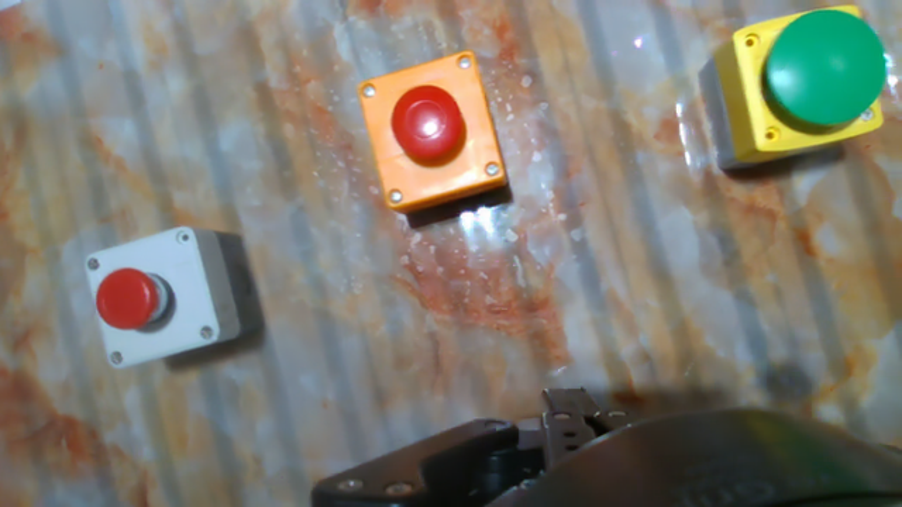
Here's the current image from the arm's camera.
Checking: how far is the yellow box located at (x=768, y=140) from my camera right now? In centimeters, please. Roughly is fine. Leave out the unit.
36
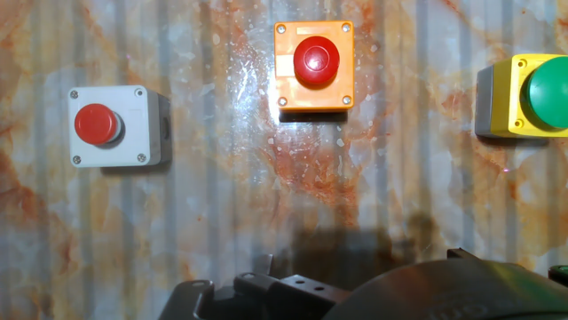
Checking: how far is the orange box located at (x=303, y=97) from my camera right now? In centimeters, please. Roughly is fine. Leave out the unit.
36
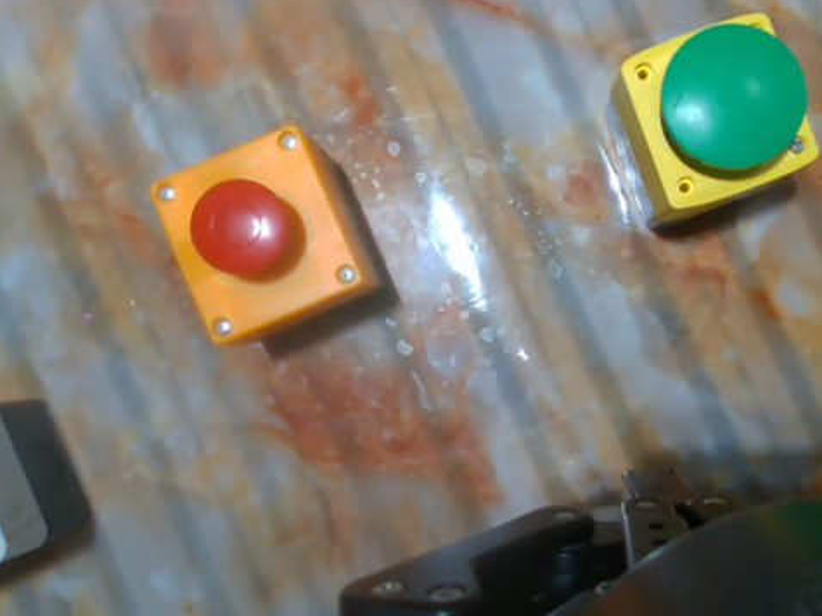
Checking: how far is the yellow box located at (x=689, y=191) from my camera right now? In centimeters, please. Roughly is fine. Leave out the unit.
35
